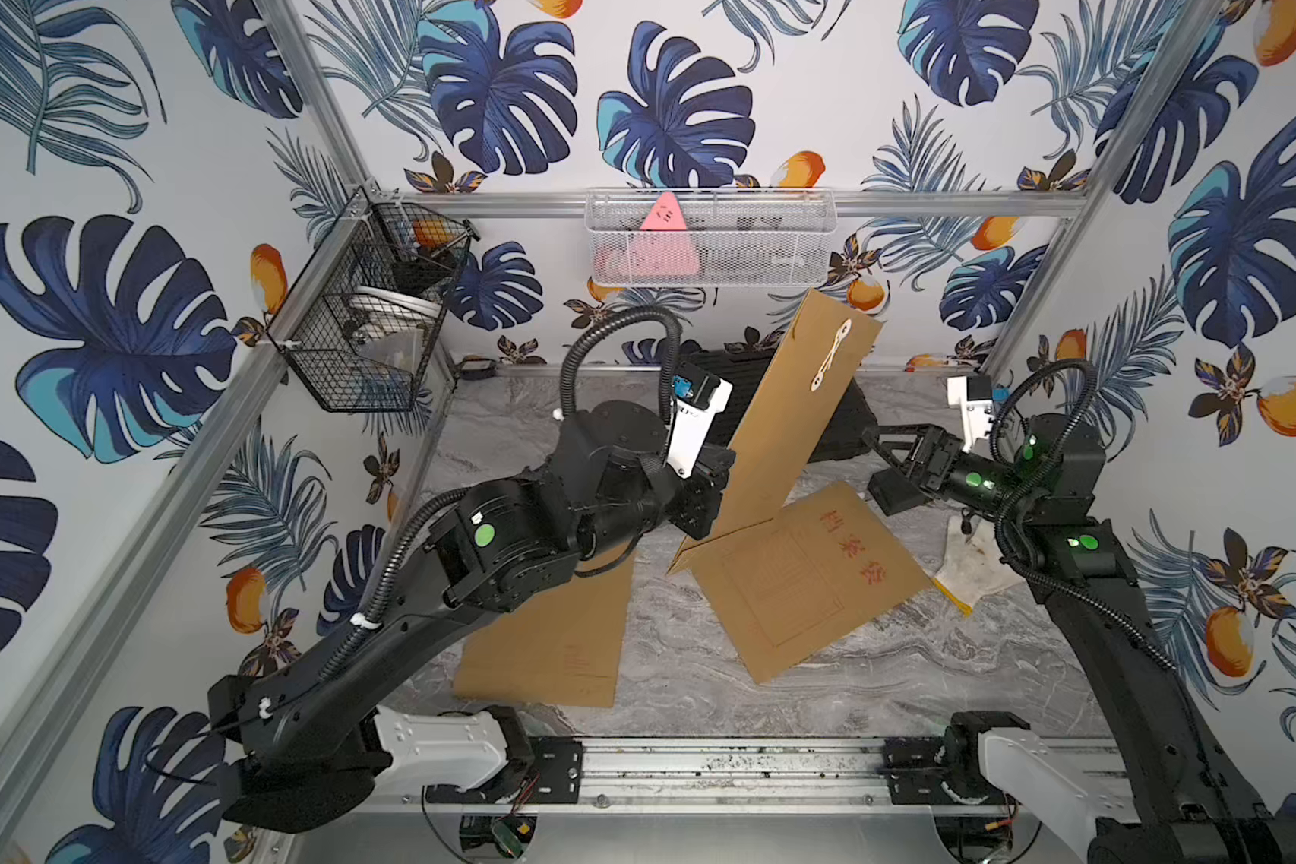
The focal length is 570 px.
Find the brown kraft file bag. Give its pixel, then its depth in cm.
(567, 651), 86.1 cm
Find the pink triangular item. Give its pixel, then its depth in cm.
(665, 229), 91.5 cm
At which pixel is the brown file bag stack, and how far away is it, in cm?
(782, 587), 93.6 cm
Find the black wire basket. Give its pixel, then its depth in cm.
(399, 266), 99.2 cm
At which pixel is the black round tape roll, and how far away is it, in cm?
(472, 368), 122.0 cm
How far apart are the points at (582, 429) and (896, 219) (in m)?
0.84
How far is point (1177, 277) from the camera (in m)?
0.79
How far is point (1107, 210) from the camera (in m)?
0.94
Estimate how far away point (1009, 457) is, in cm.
113.4
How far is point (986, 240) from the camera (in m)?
1.03
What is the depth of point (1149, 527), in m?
0.83
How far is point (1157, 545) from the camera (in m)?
0.82
